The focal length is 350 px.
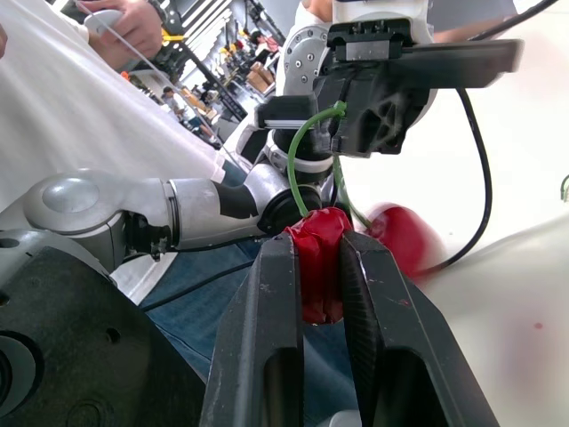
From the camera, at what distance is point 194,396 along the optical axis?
0.864 ft

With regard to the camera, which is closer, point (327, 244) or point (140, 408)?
point (327, 244)

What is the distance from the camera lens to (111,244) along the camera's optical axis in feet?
0.910

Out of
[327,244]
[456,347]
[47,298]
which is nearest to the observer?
[456,347]

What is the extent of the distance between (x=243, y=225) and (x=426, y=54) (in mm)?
233

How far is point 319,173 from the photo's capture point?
34.6 centimetres

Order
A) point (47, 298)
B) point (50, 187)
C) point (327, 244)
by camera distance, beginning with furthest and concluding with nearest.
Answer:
point (50, 187) > point (47, 298) > point (327, 244)

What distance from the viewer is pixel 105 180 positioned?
0.292 metres

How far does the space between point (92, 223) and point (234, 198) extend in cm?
12.3

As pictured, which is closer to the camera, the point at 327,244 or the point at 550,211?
the point at 327,244

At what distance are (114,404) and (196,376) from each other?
0.239ft

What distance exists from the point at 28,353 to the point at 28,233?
0.084 meters

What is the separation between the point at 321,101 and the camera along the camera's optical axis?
136 millimetres

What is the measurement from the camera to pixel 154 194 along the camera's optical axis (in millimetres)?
305

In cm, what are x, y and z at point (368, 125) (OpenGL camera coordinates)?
(2.8, 2.8, -11.5)

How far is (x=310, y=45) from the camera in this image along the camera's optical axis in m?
0.254

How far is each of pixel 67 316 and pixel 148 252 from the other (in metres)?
0.100

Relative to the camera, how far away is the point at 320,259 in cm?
8.9

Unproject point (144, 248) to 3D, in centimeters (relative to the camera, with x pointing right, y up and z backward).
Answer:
(-11.9, -3.1, -30.2)

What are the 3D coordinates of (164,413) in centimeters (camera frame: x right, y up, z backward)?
(-8.0, -13.5, -23.5)

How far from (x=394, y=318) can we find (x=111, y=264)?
0.274 m

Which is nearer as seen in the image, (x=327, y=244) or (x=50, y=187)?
(x=327, y=244)

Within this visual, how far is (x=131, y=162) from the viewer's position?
552 mm
